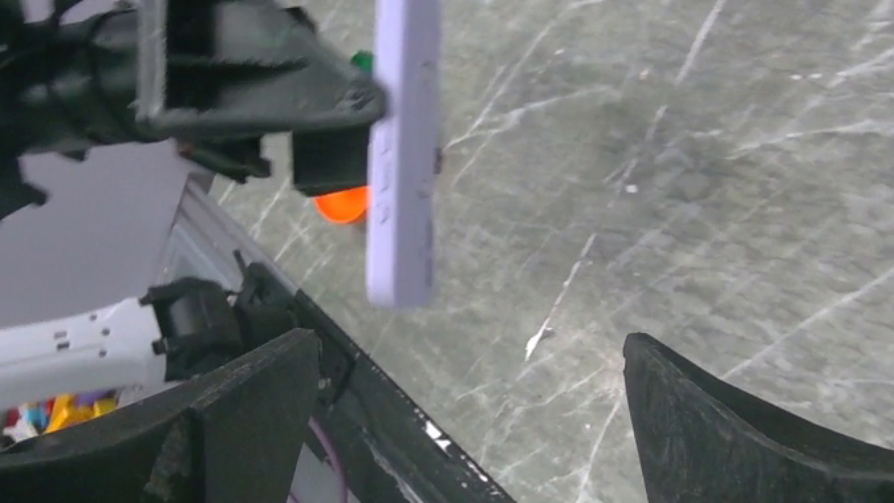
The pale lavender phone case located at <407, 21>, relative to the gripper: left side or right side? Left
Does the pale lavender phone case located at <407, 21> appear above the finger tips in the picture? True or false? True
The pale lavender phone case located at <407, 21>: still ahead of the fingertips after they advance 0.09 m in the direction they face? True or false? True
